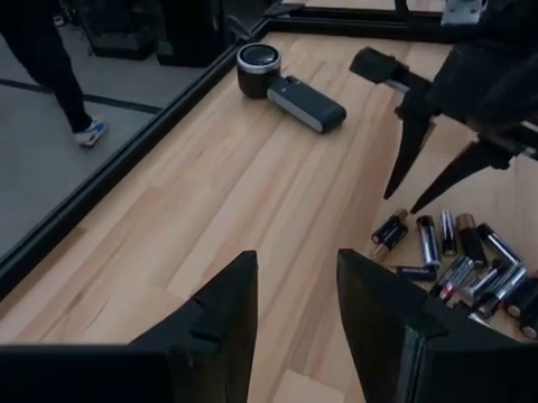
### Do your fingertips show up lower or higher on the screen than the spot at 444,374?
Higher

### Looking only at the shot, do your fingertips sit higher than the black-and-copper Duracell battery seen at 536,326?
Yes

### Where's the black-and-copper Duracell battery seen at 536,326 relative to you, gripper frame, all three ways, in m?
Right 0.174 m, down 0.102 m, forward 0.100 m

